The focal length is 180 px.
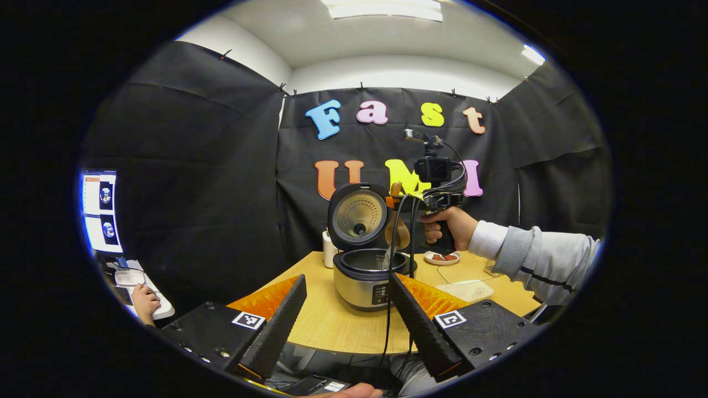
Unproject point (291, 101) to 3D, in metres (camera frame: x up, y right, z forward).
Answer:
(0.911, -0.498, 1.133)

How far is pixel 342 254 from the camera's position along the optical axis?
0.549 m

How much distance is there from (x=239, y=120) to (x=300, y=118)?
1.590 ft

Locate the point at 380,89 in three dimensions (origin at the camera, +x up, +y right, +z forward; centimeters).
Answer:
(99.2, 21.3, 110.6)

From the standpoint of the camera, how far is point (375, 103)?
111.5 cm

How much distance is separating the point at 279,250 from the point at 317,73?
2.197 meters

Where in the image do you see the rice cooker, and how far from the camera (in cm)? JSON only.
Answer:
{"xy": [363, 287], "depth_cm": 38.2}

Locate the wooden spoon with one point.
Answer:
[400,232]

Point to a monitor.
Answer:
(99, 210)

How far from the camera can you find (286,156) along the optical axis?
43.75 inches

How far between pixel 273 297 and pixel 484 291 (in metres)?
0.638

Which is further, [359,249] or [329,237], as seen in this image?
[329,237]

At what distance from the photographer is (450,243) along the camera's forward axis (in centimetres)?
30.6

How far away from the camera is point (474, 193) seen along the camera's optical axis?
40.63 inches

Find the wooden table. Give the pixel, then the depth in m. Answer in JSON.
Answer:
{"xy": [327, 326], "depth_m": 0.333}

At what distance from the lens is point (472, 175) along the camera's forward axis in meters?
1.043

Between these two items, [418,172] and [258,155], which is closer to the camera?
[418,172]

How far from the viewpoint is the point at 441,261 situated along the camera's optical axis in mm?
723

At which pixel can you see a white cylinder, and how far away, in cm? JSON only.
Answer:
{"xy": [329, 249], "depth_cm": 76.3}

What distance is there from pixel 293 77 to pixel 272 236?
2.132 metres

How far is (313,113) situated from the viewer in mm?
1128

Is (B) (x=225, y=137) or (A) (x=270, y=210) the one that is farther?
(A) (x=270, y=210)
